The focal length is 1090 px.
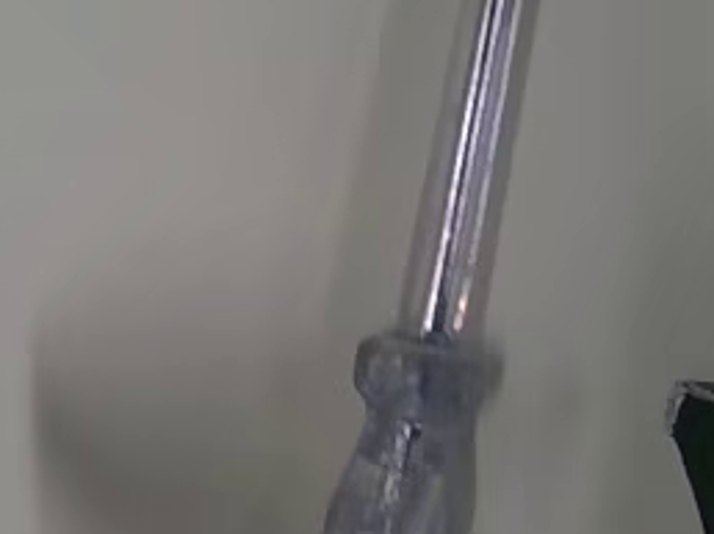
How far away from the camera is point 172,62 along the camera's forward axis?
114 millimetres

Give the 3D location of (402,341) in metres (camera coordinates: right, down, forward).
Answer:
(0.004, 0.008, 0.115)

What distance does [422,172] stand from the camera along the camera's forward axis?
0.376ft

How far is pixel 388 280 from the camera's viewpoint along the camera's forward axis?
0.379ft

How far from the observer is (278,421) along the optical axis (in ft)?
0.383

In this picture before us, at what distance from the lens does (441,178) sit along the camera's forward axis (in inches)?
4.51

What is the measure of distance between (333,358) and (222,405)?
1.3 centimetres

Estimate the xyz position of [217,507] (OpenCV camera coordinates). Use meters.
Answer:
(-0.015, 0.026, 0.118)

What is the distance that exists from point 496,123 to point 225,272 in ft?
0.104

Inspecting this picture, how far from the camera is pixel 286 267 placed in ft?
0.379

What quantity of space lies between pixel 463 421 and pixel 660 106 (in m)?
0.037

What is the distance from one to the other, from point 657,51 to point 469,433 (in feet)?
0.140

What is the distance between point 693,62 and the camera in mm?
114

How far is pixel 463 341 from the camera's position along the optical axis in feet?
0.379
